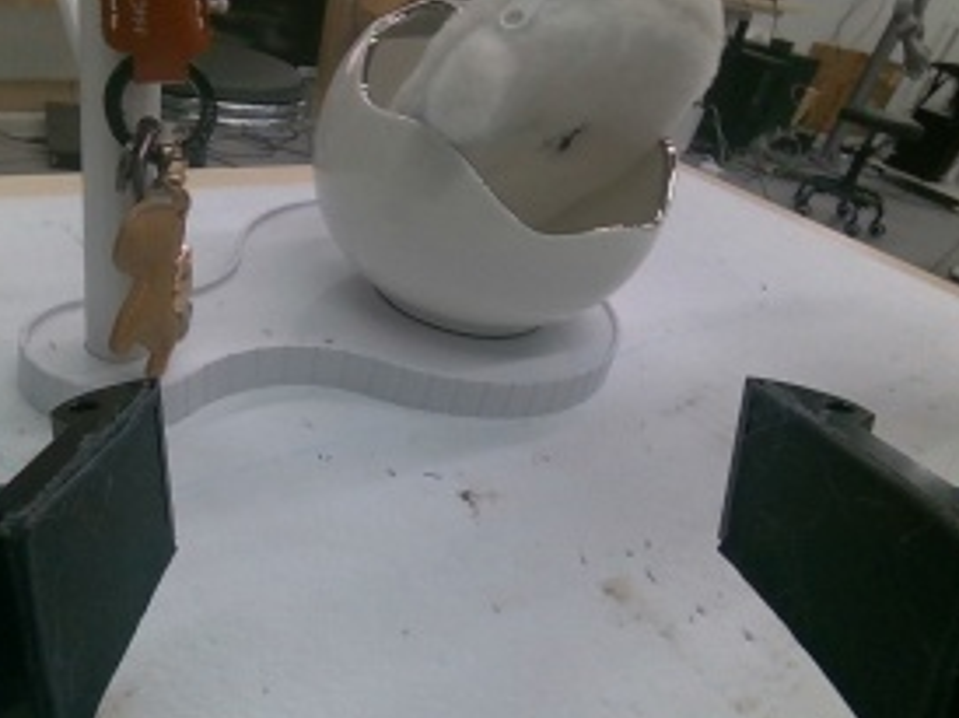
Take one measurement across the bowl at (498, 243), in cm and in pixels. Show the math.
Actual size ≈ 12.6 cm
Edge pixels: (326, 91), (623, 283)
Size in pixels = √((623 - 326)² + (283 - 91)²) = 354 px
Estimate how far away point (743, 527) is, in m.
0.102
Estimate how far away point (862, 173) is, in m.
3.312
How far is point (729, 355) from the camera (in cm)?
36.7
